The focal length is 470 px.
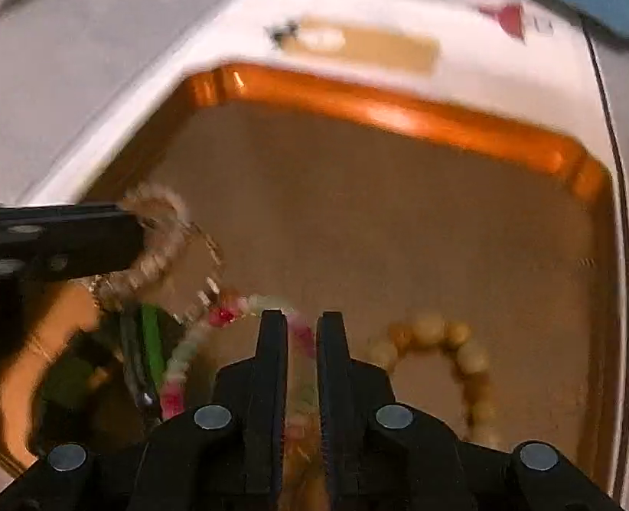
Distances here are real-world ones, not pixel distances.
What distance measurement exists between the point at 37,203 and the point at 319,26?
0.786 feet

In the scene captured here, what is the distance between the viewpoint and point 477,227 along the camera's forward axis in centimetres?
21.5

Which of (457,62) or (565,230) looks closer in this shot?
(565,230)

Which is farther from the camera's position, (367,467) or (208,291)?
(208,291)

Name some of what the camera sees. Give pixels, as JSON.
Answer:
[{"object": "pastel bead bracelet", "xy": [218, 322]}, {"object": "chunky cream bead bracelet", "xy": [447, 349]}]

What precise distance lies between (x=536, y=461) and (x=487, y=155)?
0.204 metres

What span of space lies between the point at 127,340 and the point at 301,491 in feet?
0.255

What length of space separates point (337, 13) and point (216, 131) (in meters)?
0.165

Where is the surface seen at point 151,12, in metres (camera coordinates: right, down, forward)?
(-0.147, -0.216, 0.366)

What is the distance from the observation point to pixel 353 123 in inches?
10.26

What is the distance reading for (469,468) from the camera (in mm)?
71

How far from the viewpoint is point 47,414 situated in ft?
0.477

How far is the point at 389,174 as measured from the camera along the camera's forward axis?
0.237 metres

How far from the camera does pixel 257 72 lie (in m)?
0.272

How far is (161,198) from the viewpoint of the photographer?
229 mm

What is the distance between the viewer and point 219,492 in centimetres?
6.8

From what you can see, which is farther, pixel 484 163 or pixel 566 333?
pixel 484 163

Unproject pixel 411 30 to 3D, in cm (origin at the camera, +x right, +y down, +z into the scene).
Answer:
(7.5, -16.9, 32.4)
